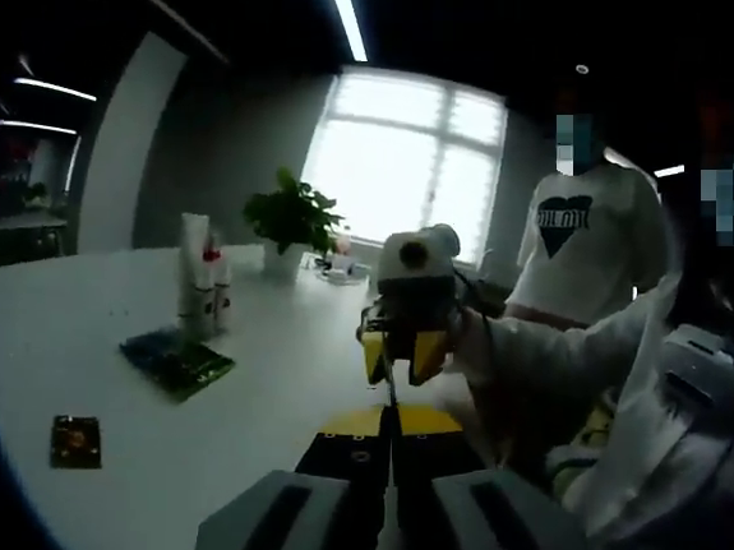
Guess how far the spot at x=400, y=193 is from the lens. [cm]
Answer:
238.2 cm.
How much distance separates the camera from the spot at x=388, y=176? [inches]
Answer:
93.0 in.
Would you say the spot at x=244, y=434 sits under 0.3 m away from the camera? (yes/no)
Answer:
Yes.
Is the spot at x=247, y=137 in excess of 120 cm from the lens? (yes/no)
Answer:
Yes.
